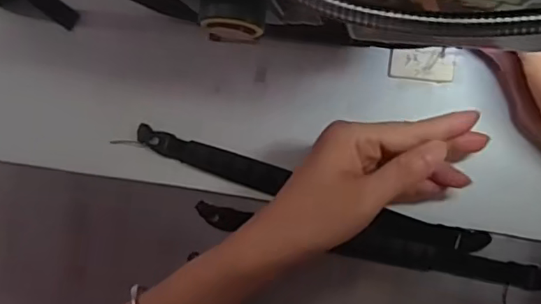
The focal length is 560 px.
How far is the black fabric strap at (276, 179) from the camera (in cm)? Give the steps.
Edges: (137, 138), (483, 247)
Actual size ≈ 23.5 cm
Apparent size = √((483 − 137)² + (247 − 138)²) = 363 px
Depth = focal length × actual size / apparent size = 560 × 23.5 / 363 = 36.3 cm
